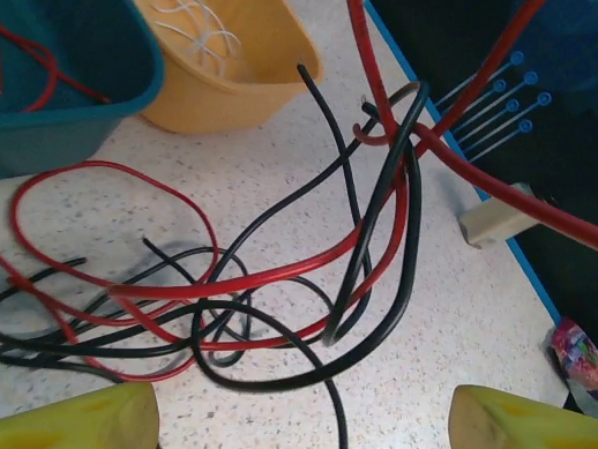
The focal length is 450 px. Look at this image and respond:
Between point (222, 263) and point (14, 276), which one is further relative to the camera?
point (222, 263)

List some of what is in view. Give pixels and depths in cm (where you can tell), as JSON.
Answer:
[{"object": "orange bin", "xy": [228, 83], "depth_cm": 26.4}, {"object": "thin black cable", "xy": [341, 429]}]

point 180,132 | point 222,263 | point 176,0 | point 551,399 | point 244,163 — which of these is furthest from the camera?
point 551,399

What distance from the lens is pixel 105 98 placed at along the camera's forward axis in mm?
260

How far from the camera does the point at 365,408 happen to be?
30.1 centimetres

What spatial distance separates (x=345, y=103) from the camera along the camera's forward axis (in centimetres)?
51.3

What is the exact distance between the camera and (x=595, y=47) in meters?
0.605

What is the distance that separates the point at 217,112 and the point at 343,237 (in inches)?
5.98

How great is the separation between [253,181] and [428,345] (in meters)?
0.207

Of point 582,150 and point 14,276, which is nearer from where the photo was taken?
point 14,276

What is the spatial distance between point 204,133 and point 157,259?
4.28 inches

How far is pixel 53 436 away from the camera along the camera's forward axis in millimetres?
68

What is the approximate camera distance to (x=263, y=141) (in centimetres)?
37.5

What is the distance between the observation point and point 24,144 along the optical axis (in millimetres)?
186

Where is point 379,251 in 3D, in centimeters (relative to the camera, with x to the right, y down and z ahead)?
(7.3, 2.4, 40.8)

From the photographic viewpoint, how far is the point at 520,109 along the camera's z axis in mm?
671

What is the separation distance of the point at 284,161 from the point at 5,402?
26.3cm

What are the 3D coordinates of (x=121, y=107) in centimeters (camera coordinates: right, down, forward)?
(-7.9, -5.2, 20.2)
